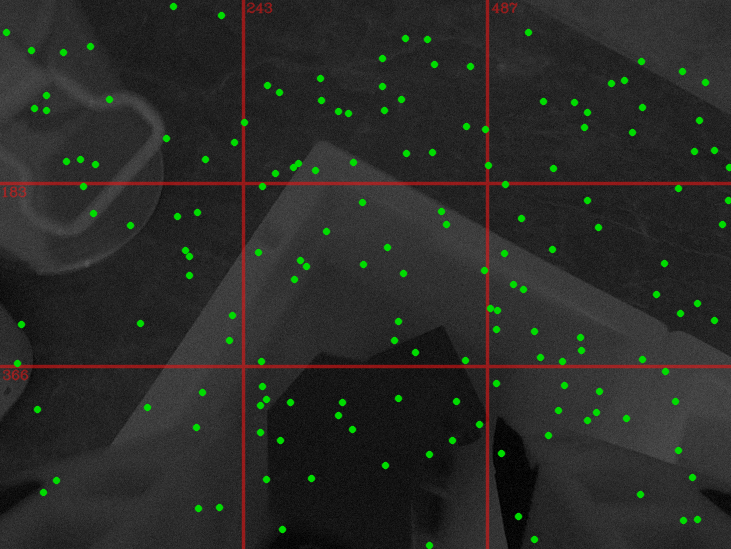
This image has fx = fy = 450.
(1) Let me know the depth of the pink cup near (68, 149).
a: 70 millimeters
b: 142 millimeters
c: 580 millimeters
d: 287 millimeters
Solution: b: 142 millimeters
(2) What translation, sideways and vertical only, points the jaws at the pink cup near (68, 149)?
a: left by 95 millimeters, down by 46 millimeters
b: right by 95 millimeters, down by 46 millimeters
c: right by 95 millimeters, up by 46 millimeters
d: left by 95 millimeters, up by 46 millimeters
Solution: d: left by 95 millimeters, up by 46 millimeters
